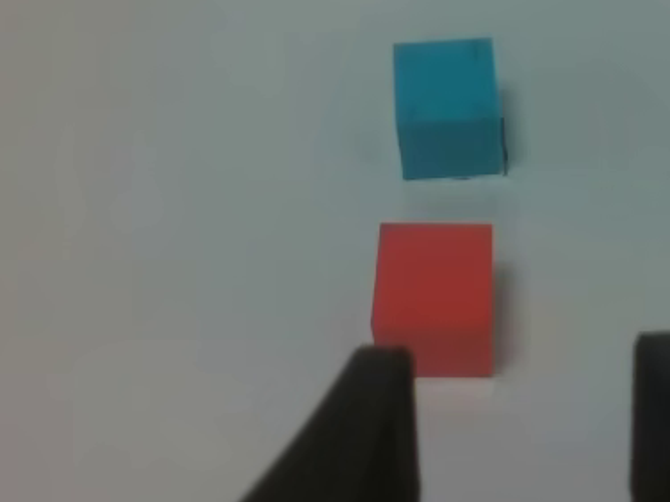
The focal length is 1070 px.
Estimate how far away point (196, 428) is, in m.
0.378
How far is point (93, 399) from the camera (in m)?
0.386
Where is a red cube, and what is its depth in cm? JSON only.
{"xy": [432, 298], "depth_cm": 36.6}
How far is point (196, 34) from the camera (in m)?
0.497
